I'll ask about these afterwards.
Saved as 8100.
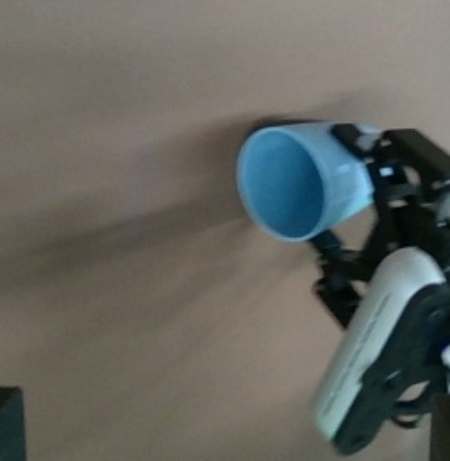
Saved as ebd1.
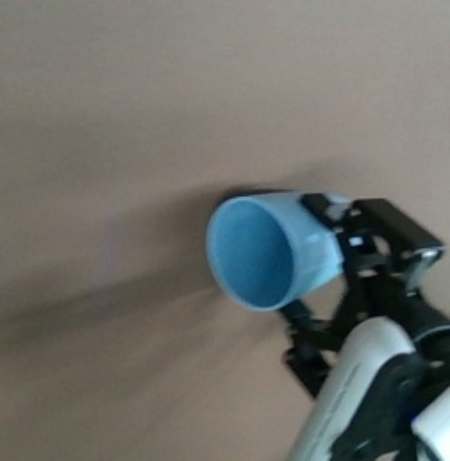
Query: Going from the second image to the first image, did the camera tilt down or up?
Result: down
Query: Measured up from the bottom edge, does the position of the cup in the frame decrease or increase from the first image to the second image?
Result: decrease
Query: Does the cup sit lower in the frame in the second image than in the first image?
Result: yes
